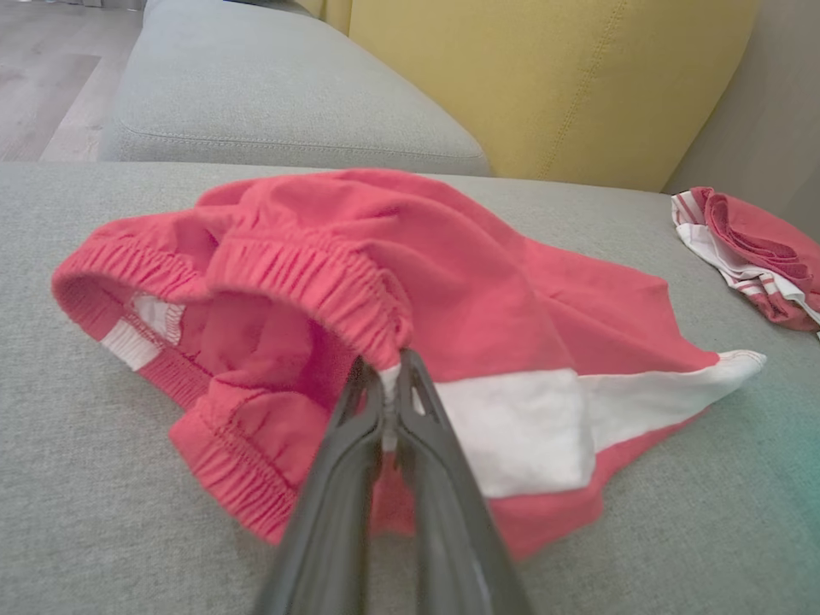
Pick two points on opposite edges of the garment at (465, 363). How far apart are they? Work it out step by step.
Actual size: about 31.3 cm
Edges: (101, 341), (743, 381)
Size in the image = sqrt((743 - 101)^2 + (381 - 341)^2) = 643 px
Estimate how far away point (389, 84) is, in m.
0.780
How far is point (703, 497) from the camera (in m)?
0.196
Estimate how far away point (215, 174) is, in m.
0.347
